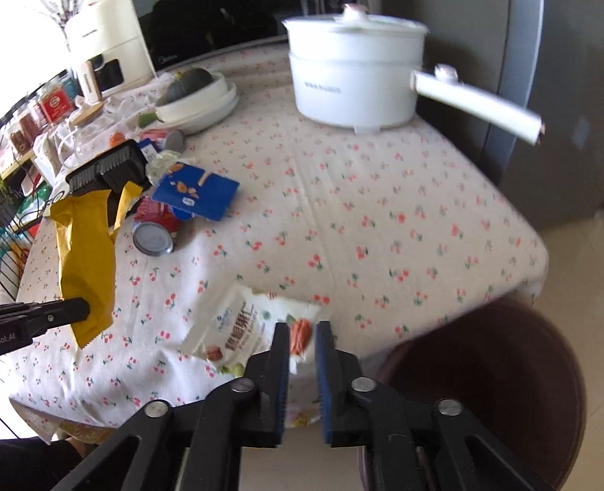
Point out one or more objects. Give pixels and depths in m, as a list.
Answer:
- blue carton (196, 193): 0.281 m
- dark brown trash bin (502, 382): 0.235 m
- white nut snack packet (249, 325): 0.200 m

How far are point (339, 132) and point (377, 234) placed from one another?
21.9cm

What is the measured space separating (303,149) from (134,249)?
11.06 inches

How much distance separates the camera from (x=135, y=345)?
210mm

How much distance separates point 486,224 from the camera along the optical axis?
244 millimetres

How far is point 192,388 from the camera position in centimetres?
18.1

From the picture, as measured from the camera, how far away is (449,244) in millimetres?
234

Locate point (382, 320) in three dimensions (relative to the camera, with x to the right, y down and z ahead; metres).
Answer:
(0.066, 0.055, 0.197)

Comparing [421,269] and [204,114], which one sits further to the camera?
[204,114]

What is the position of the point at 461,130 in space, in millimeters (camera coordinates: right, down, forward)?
(320, -243, 403)

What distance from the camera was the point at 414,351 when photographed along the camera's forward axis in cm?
21.2

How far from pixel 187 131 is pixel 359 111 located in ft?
1.019

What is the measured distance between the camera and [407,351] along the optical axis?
0.201 m

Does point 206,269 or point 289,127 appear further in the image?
point 289,127

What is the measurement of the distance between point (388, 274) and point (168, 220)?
0.799ft

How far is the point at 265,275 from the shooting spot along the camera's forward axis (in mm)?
236

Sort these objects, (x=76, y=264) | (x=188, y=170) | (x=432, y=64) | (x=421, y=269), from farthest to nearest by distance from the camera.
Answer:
(x=432, y=64)
(x=188, y=170)
(x=421, y=269)
(x=76, y=264)

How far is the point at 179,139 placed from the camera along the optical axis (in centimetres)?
39.7
